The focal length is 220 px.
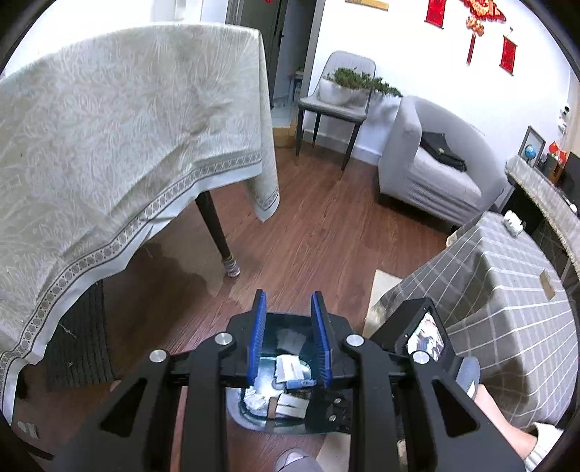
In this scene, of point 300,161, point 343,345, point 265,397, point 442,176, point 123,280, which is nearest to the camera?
point 343,345

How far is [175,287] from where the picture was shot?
0.708 m

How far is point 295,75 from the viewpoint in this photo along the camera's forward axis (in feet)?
8.379

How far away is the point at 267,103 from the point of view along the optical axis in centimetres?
36.9

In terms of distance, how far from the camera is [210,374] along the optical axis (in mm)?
66

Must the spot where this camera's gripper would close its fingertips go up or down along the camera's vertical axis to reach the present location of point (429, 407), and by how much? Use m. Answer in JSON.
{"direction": "down", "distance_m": 0.017}

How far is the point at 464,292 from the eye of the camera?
267 millimetres

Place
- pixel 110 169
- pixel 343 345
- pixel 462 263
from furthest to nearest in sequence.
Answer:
pixel 462 263, pixel 110 169, pixel 343 345

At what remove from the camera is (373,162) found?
1.620m

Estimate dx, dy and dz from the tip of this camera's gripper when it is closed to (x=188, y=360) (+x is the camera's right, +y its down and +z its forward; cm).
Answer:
(-4.1, 1.4, -5.6)

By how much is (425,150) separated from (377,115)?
500mm

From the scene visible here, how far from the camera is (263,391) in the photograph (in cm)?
51.1

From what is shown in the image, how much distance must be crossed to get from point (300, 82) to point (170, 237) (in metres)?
3.109

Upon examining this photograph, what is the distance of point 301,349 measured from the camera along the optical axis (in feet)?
1.803

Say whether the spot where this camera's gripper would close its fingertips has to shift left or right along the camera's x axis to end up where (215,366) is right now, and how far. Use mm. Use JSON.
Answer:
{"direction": "left", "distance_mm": 26}

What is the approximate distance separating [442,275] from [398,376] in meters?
0.343

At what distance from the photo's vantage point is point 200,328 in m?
0.626

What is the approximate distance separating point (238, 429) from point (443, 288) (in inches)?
23.49

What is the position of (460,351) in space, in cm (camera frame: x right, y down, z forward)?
(23.7, 15.2, 20.8)

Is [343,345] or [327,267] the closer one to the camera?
[343,345]

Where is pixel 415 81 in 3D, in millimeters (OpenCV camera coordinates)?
(901, -1117, 1072)

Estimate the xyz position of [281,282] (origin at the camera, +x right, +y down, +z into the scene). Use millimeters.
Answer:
(-23, 148, 789)

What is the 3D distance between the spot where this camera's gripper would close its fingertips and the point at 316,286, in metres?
0.686

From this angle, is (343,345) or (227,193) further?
(227,193)

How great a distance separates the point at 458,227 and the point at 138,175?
1.479m

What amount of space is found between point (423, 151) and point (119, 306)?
1.648 metres

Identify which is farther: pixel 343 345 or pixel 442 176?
pixel 442 176
